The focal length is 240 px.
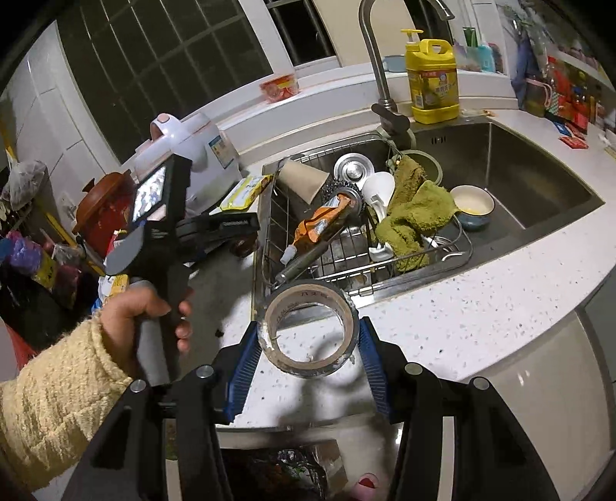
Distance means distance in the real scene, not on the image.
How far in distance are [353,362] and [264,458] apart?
0.493 metres

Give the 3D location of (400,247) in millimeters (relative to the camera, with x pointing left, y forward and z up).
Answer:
(-117, 291, 26)

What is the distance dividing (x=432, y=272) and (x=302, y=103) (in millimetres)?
495

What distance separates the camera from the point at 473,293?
185mm

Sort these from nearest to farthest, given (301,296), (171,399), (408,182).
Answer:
(171,399), (301,296), (408,182)

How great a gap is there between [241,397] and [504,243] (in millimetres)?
288

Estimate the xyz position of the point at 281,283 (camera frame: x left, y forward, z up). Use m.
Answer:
(0.032, 0.258, -0.017)

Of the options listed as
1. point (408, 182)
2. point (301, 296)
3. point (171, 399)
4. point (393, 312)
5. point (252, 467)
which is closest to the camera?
point (171, 399)

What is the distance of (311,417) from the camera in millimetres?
166

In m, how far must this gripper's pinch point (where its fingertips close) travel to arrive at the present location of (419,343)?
0.105

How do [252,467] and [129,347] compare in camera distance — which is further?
[252,467]

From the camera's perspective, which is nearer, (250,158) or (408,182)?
(408,182)

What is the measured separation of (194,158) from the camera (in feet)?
1.145

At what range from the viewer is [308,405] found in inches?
6.84

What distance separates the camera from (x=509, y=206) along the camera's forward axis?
461 millimetres

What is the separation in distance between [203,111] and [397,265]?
0.656 m

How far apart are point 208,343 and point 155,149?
0.339 m

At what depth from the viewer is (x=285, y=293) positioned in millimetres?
124

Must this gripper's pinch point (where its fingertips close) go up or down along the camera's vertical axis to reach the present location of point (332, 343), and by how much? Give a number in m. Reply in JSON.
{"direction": "down", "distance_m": 0.031}

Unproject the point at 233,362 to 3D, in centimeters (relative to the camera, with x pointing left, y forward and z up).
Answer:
(3.0, 8.4, -3.7)

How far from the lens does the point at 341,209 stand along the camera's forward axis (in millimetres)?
334

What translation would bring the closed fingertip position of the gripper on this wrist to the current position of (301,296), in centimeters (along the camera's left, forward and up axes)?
(0.6, -0.2, 2.1)

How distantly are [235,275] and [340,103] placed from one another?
48.3 centimetres

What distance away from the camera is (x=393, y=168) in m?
0.441

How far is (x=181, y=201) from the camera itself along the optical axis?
0.594 feet

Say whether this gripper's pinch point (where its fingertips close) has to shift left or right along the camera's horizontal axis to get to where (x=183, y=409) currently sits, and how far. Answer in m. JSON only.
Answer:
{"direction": "left", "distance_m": 0.040}

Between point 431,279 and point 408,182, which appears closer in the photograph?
point 431,279
